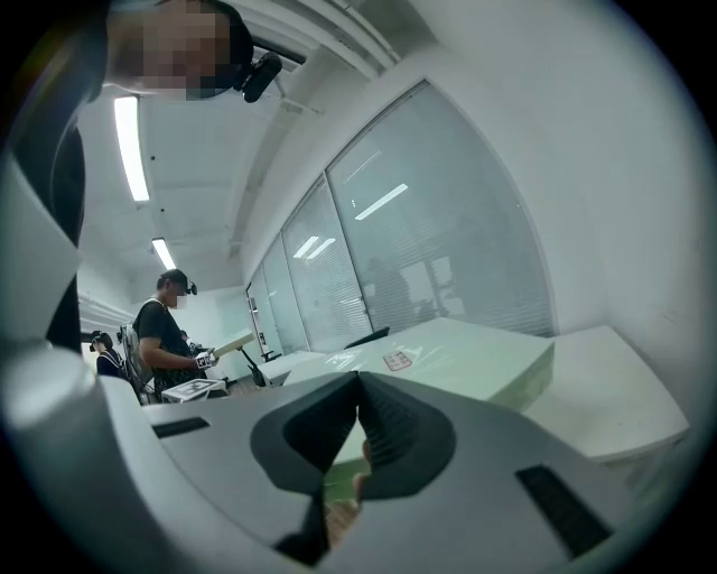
| camera-to-point [356, 294] distance | 1.3 m. |
| point [340, 324] observed depth | 1.5 m. |
| depth at point [439, 297] | 0.9 m. |
| depth of point [324, 346] | 1.7 m. |
| depth at point [468, 287] | 0.8 m. |
